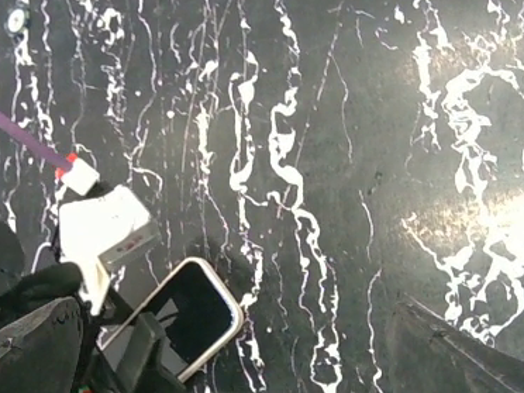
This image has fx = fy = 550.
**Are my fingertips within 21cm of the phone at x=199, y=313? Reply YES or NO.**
NO

